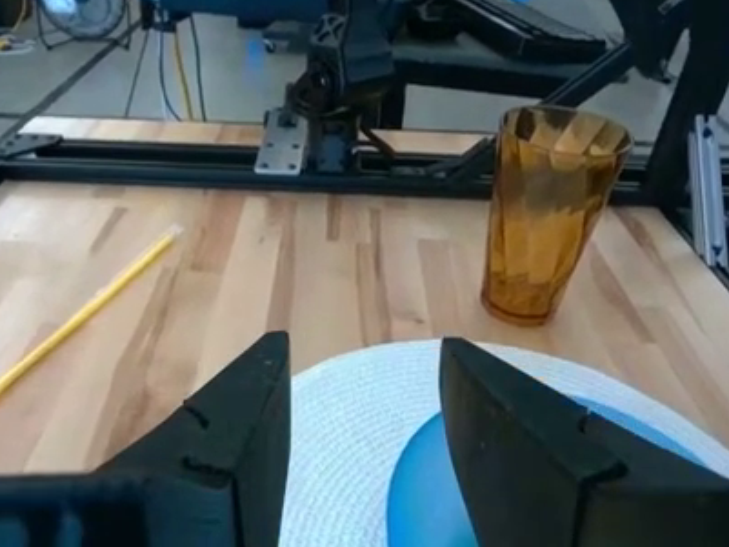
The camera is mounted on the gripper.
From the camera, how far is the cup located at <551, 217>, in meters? approximately 0.429m
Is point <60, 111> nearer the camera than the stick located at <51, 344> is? no
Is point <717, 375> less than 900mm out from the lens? yes
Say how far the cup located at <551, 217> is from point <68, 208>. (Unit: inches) approximately 18.1in
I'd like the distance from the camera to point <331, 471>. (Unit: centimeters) approximately 35.9cm
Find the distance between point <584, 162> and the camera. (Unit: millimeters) approximately 400mm
